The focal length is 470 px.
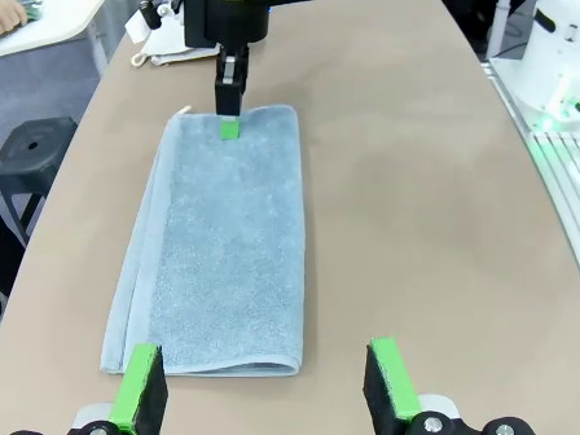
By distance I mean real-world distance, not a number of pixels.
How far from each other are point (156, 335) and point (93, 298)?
0.08 metres

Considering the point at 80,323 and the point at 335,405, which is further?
the point at 80,323

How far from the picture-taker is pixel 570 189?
68.0 centimetres

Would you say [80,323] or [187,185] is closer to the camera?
[80,323]

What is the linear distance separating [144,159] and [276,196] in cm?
17.8

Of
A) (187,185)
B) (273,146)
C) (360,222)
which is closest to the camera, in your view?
(360,222)

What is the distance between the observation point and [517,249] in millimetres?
445

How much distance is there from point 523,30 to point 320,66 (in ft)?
8.03

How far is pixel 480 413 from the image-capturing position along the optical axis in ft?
1.12

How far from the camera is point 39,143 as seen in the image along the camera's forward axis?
4.406 ft

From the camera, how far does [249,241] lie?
46.3 centimetres

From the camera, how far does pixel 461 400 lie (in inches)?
13.73

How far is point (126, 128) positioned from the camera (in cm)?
59.6

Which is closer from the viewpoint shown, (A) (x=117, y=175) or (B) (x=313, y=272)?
(B) (x=313, y=272)

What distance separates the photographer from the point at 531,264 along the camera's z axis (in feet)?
1.42

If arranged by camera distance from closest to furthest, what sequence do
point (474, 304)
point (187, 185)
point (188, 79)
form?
point (474, 304), point (187, 185), point (188, 79)

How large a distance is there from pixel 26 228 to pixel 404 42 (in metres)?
1.47

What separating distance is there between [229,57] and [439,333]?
34.1cm

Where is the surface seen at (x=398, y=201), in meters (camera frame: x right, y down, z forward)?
(0.115, -0.018, 0.491)

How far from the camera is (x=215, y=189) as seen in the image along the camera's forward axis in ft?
1.67

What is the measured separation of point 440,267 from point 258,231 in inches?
7.24

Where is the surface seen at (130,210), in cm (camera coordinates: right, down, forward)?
(-17.7, -0.9, 50.0)

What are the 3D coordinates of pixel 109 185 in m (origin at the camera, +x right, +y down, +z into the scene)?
(-0.213, -0.039, 0.528)
